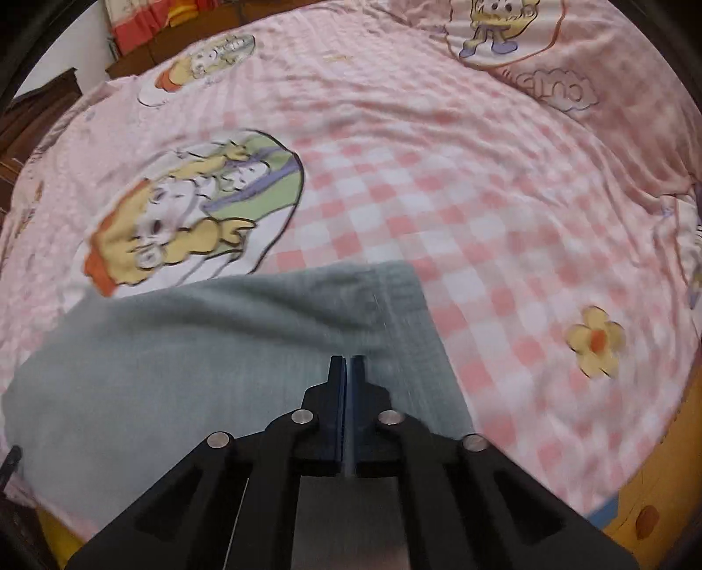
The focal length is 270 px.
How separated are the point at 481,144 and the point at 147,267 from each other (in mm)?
323

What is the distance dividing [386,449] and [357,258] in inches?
4.63

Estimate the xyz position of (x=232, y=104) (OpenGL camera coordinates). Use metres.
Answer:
(-0.185, 0.294, -0.309)

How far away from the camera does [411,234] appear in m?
0.17

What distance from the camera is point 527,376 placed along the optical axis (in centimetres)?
12.2

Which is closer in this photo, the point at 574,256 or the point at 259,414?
the point at 259,414

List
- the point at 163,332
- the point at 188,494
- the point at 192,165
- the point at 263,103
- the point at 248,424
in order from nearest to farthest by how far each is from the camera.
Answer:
the point at 188,494 < the point at 248,424 < the point at 163,332 < the point at 192,165 < the point at 263,103

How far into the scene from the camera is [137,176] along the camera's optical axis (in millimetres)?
255

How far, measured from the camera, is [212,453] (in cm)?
5.9

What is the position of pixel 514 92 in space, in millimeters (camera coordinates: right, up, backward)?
(247, 308, -267)

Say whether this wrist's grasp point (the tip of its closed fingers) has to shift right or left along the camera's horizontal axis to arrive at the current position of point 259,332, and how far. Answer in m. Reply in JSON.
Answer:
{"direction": "left", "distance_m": 0.051}

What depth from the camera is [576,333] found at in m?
0.13

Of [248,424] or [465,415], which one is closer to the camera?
[465,415]

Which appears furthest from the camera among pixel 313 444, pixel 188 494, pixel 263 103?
pixel 263 103

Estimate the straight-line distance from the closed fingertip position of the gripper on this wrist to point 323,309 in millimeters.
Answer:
33

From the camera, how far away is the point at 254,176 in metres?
0.22

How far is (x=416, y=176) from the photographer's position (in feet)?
0.63

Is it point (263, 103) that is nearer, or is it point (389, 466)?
point (389, 466)

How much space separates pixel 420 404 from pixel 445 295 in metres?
0.07

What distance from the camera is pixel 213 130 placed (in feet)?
0.88

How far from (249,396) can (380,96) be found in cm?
35.2

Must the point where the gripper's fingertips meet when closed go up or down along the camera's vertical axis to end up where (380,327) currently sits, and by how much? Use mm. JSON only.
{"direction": "up", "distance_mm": 22}

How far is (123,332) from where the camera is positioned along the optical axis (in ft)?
0.47

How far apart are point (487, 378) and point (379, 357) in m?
0.06

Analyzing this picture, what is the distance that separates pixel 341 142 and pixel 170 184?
0.618 ft

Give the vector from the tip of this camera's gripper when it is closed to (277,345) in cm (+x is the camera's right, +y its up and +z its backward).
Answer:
(-4.1, 1.0, -0.9)

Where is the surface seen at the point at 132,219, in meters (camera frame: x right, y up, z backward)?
(-0.234, 0.080, -0.209)
